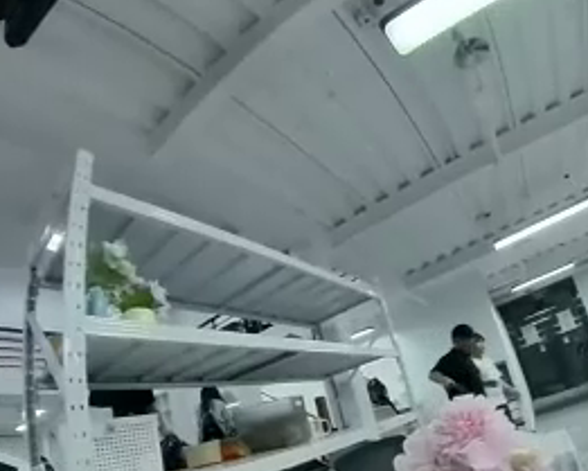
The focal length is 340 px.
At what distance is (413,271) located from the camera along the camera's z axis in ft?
15.943

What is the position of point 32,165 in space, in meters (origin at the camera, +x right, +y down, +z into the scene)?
(-1.668, -0.533, 1.961)

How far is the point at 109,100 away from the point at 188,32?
0.574 meters

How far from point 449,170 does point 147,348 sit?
9.204 feet

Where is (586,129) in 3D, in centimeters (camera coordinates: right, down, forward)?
(276.3, -118.5, 274.3)

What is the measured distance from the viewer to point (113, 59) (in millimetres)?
1641

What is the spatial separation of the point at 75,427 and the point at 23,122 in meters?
1.899

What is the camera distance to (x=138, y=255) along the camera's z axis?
1309 millimetres

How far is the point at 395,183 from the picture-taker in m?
3.077

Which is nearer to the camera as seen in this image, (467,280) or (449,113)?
(449,113)

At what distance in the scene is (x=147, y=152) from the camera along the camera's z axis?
202.5 cm

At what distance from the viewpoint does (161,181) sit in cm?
243.9

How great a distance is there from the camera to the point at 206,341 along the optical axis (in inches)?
39.04

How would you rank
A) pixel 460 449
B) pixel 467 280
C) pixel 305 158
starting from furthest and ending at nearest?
pixel 467 280 → pixel 305 158 → pixel 460 449

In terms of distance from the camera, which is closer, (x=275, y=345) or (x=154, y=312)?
(x=154, y=312)

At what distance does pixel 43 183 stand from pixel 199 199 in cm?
113.1

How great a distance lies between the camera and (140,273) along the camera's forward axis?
1.425 meters

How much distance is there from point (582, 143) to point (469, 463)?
13.302ft

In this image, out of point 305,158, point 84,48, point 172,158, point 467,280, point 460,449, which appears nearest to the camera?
point 460,449

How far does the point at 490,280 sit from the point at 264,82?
4644 mm

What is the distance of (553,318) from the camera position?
4.500 meters

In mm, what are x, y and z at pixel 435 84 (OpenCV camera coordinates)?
(937, -1057, 2232)

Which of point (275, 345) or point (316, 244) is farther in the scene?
point (316, 244)
